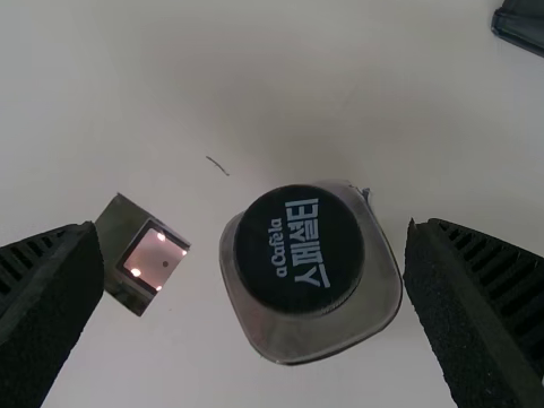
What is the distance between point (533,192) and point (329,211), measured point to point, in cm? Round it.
21 cm
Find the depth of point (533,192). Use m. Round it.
0.28 m
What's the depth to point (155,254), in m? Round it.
0.30 m
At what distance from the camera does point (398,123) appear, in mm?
305 mm
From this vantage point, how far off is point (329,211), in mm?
129 mm
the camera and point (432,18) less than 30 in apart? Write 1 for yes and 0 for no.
1
